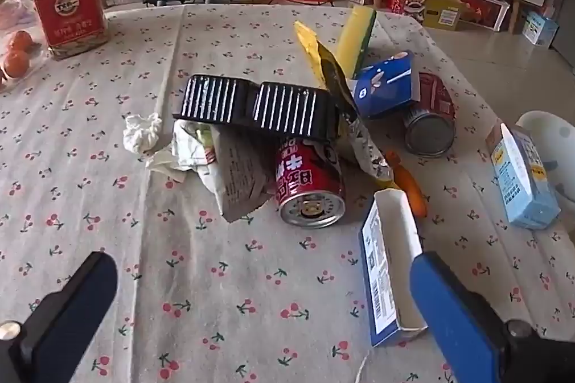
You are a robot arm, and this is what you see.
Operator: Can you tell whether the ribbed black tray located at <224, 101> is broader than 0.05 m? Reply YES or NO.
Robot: NO
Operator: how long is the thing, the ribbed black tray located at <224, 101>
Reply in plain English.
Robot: About 0.105 m.
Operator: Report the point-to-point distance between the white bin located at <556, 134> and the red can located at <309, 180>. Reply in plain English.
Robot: The distance is about 0.473 m.
